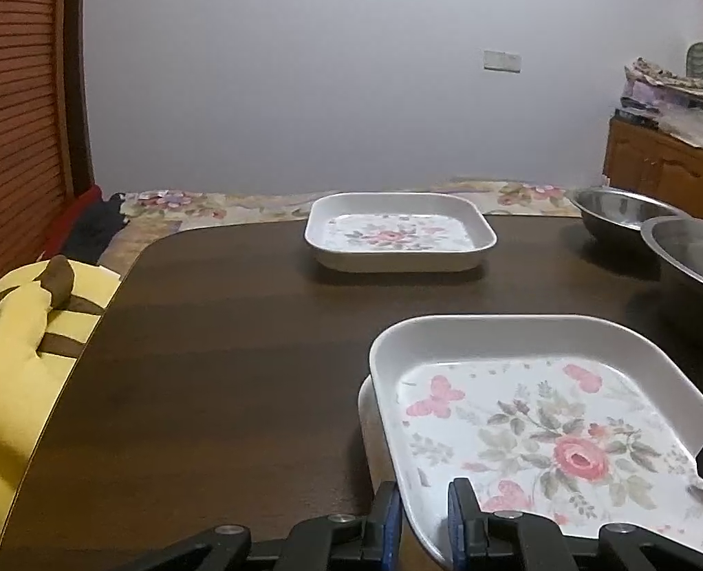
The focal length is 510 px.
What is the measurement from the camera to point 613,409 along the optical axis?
0.656 ft

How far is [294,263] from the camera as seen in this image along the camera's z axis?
0.402 m

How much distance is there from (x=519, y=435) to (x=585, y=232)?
13.97 inches

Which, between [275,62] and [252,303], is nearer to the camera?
[252,303]

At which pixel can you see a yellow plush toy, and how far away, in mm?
(5, 366), 380 mm

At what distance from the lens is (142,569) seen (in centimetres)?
7.1

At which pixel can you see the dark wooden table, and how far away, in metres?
(234, 366), 0.278 metres

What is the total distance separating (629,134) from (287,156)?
151.7cm

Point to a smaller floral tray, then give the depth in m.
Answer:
[399,232], 0.442 m

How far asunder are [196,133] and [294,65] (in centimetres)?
49.1

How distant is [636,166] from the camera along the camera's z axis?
1994 mm

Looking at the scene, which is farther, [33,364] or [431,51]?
[431,51]

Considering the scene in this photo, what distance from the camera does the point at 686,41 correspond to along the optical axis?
1.972 meters

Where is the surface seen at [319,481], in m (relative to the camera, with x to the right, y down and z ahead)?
(-0.015, 0.079, 0.200)

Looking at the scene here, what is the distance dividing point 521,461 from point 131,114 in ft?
7.408

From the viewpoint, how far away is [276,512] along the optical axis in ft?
0.610

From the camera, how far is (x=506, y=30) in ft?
6.520

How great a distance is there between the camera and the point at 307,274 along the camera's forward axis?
382mm

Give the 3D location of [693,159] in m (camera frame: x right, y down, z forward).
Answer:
(1.257, -0.544, 1.602)

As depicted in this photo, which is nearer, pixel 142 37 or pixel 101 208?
pixel 101 208
